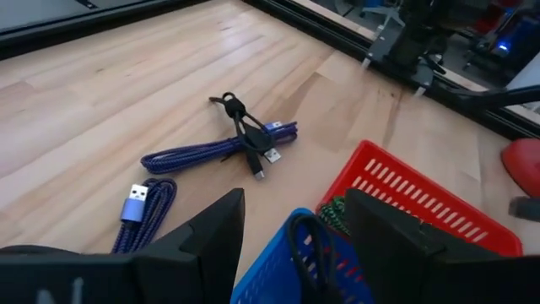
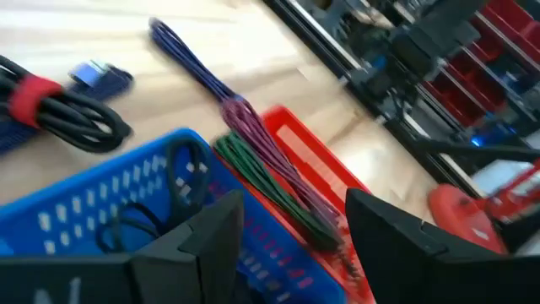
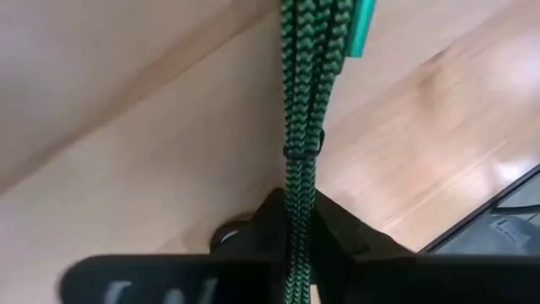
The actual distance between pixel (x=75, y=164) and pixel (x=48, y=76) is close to 2.5 cm.
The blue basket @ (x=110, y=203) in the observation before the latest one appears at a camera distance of 16.0 cm.
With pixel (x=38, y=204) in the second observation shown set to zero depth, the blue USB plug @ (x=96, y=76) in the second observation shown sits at 10.5 cm.
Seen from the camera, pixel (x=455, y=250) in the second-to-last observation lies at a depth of 5.9 cm.
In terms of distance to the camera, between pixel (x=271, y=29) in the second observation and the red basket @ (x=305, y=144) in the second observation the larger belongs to pixel (x=271, y=29) in the second observation.
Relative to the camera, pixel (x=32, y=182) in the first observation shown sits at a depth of 20.8 cm.
